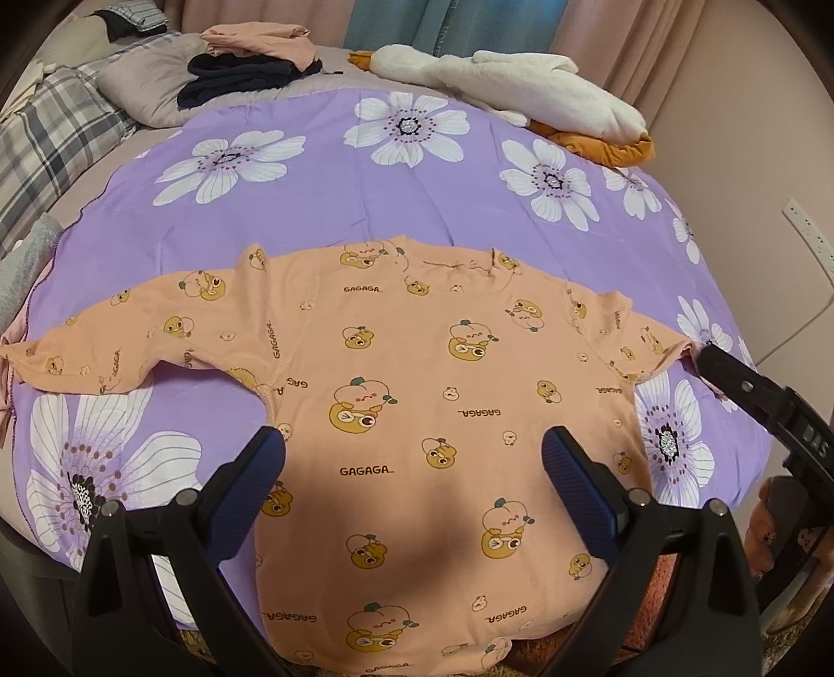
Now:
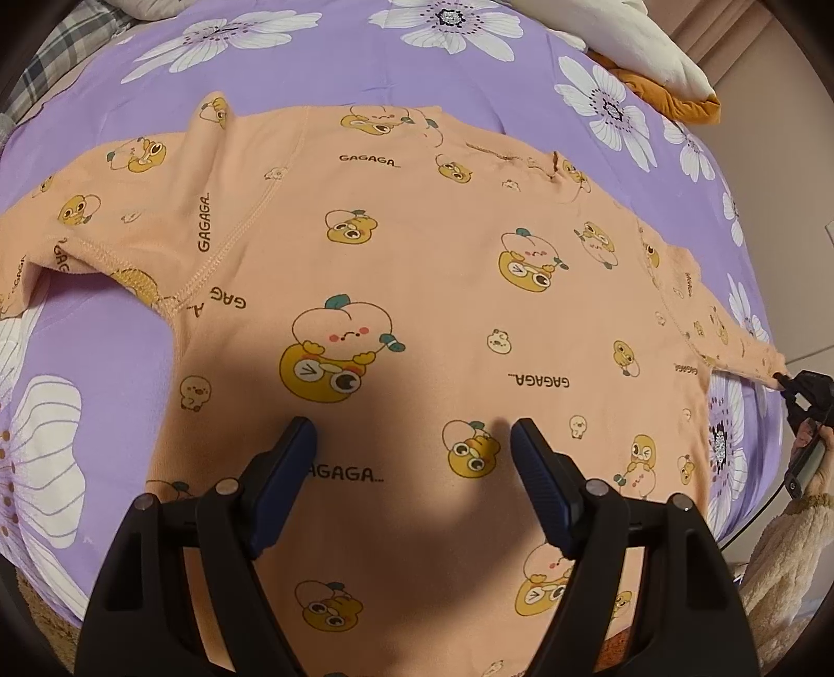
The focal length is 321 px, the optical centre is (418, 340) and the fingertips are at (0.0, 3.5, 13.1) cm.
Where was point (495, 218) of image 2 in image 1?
[446, 317]
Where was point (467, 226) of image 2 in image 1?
[427, 327]
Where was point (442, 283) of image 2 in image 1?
[414, 365]
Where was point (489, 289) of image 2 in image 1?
[443, 365]
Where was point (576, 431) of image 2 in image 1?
[508, 441]
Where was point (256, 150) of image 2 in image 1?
[290, 287]
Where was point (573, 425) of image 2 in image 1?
[505, 437]
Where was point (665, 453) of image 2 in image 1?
[595, 453]
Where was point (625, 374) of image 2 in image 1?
[548, 402]
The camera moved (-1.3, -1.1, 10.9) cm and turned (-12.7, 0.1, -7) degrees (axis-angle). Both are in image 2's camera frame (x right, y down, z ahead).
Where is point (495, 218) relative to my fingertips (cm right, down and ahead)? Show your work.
In image 1: (446, 317)
Lens distortion: too large to triangulate
Estimated depth ≈ 17.2 cm
Right of the camera ≈ 4.5 cm
Down from the camera ≈ -7.0 cm
Offset = (right, down, depth) - fingertips = (4.5, -7.0, 17.2) - (0.0, 3.5, 13.1) = (4.5, -10.5, 4.1) cm
Would the fingertips close on that exact spot? no
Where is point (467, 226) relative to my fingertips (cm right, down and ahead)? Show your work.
In image 1: (427, 327)
Lens distortion: small
With the camera's turn undone = (427, 327) rotated by (12.7, -0.1, 7) degrees = (433, 255)
Parallax in x = 433 - 467 = -34 px
Pixels from centre = 433 - 418 = 15 px
Depth = (focal length × move right - pixels from centre × move ahead) / parallax = (321 × (-1.3) - 15 × 10.9) / (-34) = (-417.3 - 163.5) / (-34) = -580.8 / (-34) = 17.1 cm
Right of the camera ≈ 2.8 cm
Down from the camera ≈ -6.4 cm
Offset = (right, down, depth) - fingertips = (2.8, -6.4, 17.1) - (0.0, 3.5, 13.1) = (2.8, -9.9, 4.0) cm
Would the fingertips close on that exact spot? no
